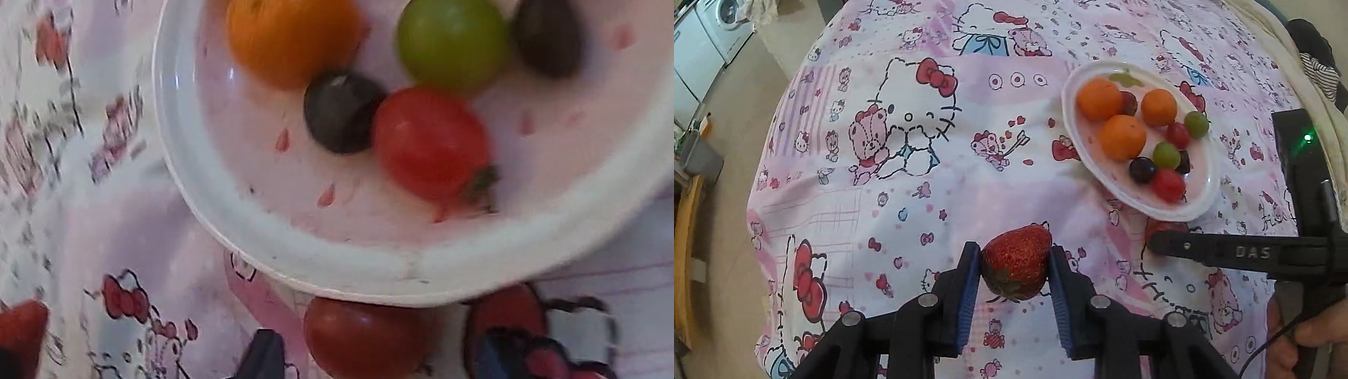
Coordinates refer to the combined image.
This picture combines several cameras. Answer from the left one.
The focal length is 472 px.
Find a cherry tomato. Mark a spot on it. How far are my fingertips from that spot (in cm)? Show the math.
Where the fingertips would meet: pixel (385, 349), depth ≈ 12.9 cm
Cherry tomato: pixel (367, 340), depth ≈ 11.7 cm
Ahead = object depth - fingertip depth = 11.7 - 12.9 = -1.2 cm
Right of the fingertips ≈ -0.5 cm
Down from the fingertips ≈ -0.6 cm
Distance = sqrt(ahead^2 + right^2 + down^2) = sqrt((-1.2)^2 + (-0.5)^2 + (-0.6)^2) = 1.4 cm
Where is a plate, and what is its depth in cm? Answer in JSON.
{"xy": [579, 159], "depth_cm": 11.0}
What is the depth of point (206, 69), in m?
0.165
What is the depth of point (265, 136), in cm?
16.1
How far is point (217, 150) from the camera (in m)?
0.155
